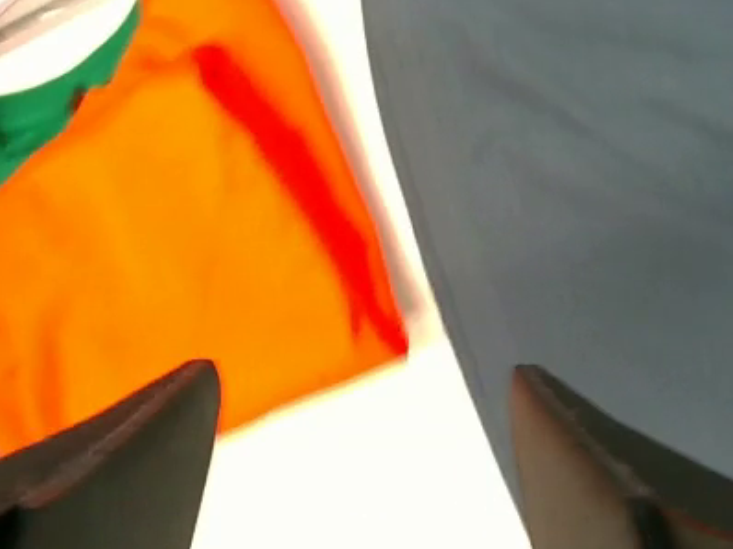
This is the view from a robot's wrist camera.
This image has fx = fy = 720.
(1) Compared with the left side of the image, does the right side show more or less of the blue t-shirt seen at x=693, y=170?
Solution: More
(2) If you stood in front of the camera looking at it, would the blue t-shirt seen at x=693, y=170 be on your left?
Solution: Yes
